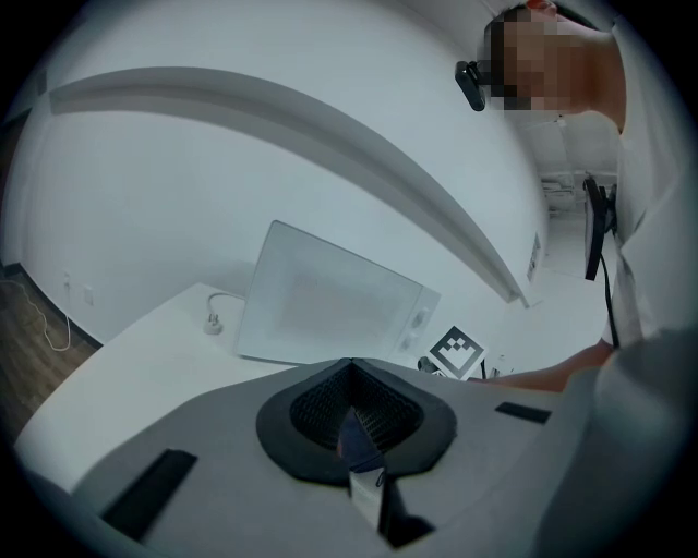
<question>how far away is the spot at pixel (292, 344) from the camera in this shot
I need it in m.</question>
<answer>0.288 m</answer>
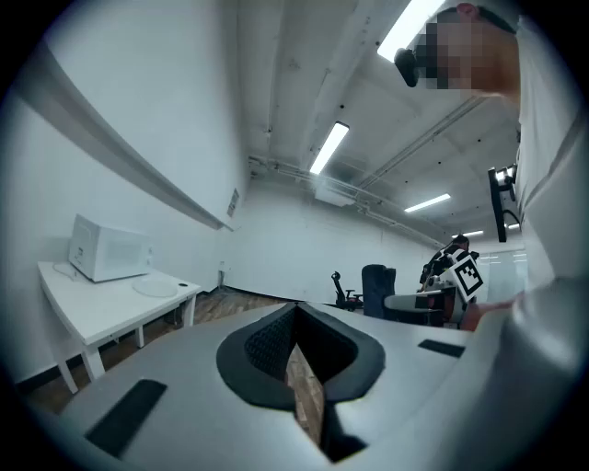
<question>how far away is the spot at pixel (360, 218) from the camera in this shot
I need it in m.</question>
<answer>4.112 m</answer>
